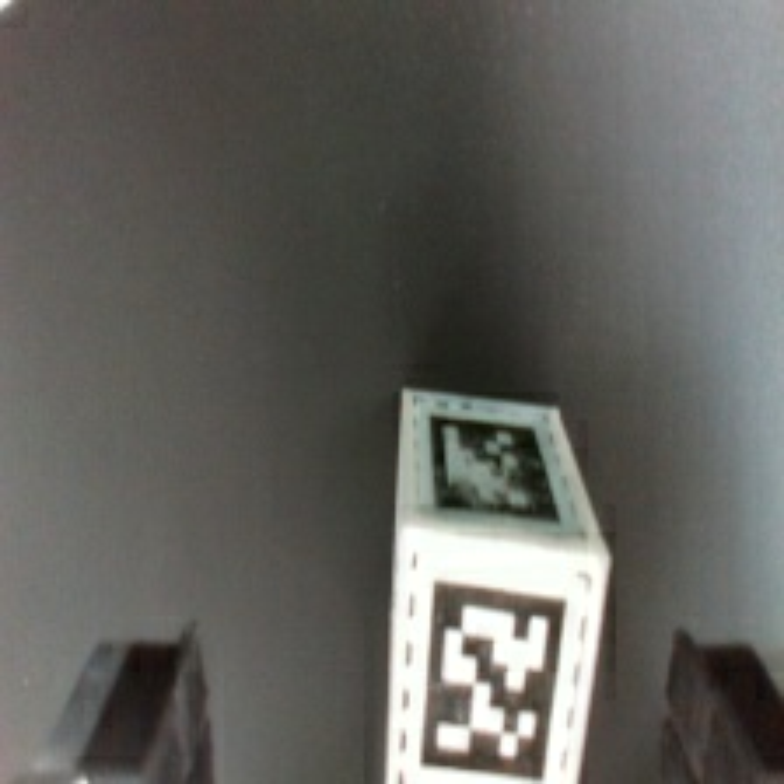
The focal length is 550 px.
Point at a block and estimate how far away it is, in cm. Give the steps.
Location: (502, 561)
Edges: (393, 585), (602, 594)
Span in pixels = sqrt((602 - 393)^2 + (594 - 585)^2) = 209 px
True span ≈ 3.1 cm
Distance from the camera = focal length * true span / span in pixels = 550 * 3.1 / 209 = 8.2 cm
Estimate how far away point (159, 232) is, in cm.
10.3
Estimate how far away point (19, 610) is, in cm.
12.0
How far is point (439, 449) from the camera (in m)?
0.097
